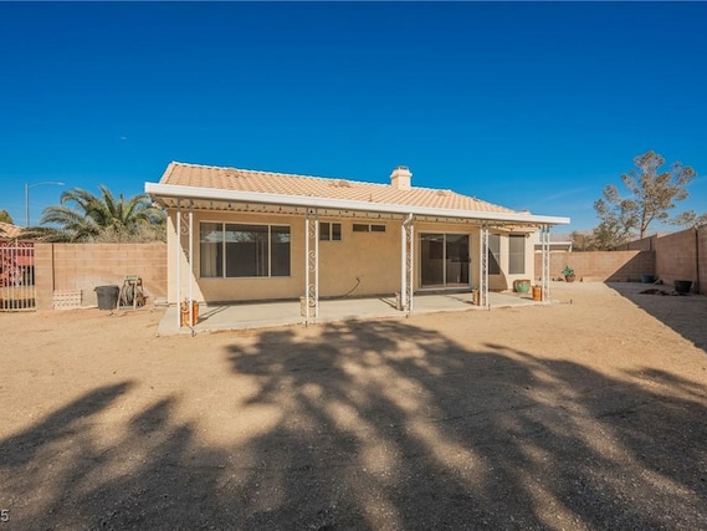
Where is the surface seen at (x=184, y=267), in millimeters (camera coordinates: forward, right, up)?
(9316, -4399, -65)

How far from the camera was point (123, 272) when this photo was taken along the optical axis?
972cm

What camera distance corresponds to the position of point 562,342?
6190 millimetres

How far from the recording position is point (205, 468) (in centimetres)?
251

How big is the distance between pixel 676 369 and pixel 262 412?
16.7 ft

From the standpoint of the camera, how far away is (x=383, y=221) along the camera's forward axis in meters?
11.5

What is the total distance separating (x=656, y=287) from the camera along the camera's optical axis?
624 inches

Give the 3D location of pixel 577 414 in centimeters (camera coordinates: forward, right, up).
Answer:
(346, 204, -136)

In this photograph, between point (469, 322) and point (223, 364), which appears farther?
point (469, 322)

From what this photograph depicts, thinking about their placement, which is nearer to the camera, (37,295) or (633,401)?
(633,401)

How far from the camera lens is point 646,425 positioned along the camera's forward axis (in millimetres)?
3238

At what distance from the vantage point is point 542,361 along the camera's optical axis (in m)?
5.15

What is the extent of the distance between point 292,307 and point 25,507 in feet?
23.1

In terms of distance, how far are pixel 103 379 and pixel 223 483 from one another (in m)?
2.81

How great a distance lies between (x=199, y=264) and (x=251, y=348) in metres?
4.67

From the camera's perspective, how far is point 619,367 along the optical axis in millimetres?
4915

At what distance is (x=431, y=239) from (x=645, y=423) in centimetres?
963

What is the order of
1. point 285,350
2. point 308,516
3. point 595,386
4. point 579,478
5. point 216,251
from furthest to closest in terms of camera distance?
1. point 216,251
2. point 285,350
3. point 595,386
4. point 579,478
5. point 308,516

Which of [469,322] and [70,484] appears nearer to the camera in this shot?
[70,484]

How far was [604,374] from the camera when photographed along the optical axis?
15.1 ft

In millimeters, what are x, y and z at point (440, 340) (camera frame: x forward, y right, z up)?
(6347, 1472, -1275)

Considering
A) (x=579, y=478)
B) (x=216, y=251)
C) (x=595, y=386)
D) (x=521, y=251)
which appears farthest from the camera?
(x=521, y=251)

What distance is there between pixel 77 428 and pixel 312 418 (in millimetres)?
2002
